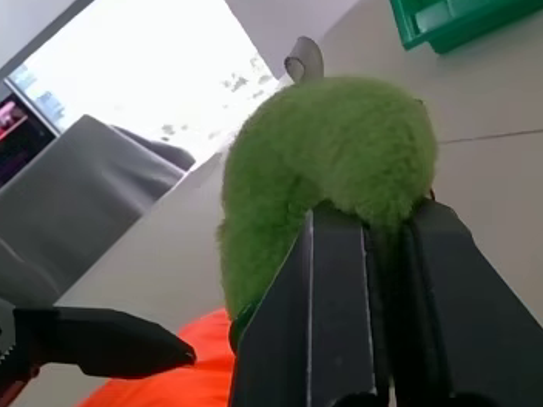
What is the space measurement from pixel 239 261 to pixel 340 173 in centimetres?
4.3

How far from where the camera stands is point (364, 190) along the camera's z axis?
83 mm

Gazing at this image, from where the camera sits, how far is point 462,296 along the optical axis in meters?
0.067

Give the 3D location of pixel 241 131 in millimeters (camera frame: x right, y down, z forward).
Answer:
(-6, -14, 122)

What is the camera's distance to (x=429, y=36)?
0.467 m

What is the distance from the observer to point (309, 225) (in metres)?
0.079

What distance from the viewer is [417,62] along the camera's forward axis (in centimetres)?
50.8

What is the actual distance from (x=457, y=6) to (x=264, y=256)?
0.397 m

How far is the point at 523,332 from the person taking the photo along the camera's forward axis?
0.064 meters

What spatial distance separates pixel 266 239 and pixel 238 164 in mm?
16

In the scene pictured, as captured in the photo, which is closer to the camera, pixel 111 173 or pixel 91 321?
pixel 91 321

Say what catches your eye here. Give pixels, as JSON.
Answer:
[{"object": "green ring", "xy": [324, 161]}]

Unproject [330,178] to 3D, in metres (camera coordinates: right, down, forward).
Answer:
(0.009, -0.004, 0.090)

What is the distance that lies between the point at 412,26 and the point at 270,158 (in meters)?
0.405

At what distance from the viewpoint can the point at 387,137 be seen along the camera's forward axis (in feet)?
0.280

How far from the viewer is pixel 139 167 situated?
1019 mm

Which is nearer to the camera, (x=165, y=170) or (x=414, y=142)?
(x=414, y=142)

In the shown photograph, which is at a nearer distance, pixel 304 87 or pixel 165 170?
pixel 304 87
